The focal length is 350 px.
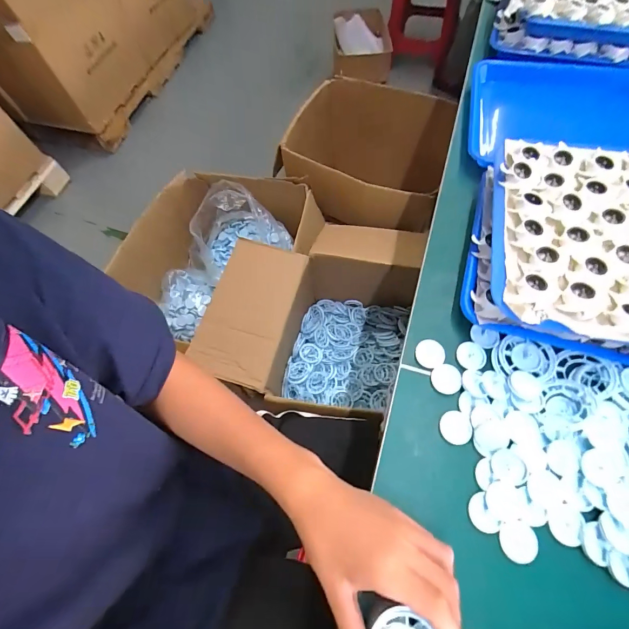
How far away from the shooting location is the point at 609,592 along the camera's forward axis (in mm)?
294

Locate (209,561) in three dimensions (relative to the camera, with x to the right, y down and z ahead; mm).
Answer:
(-117, 279, 413)

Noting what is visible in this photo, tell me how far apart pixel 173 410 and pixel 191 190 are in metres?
0.785

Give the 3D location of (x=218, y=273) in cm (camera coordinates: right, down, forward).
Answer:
(-28.1, -12.3, 103.9)

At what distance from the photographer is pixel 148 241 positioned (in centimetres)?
102.9

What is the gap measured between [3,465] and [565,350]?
0.493 metres

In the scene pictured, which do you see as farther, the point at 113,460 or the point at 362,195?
the point at 362,195

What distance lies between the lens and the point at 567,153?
395 millimetres

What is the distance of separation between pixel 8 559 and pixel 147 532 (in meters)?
0.125

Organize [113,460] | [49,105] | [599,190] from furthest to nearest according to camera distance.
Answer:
1. [49,105]
2. [599,190]
3. [113,460]

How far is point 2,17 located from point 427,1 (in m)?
1.603

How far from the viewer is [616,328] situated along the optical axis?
1.028 ft

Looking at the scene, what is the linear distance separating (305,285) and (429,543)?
34.93 inches

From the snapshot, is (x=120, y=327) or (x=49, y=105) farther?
(x=49, y=105)

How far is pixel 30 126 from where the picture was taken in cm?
152.4

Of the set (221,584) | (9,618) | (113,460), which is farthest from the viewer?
(221,584)

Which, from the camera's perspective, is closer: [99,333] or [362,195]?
[99,333]

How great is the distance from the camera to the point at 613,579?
0.973 feet

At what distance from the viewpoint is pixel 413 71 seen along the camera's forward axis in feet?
5.017

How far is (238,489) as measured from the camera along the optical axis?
0.452 meters

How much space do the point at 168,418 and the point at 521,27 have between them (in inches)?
31.42

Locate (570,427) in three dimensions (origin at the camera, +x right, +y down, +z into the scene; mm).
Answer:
(248, 108, 333)

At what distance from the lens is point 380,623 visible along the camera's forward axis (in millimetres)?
264
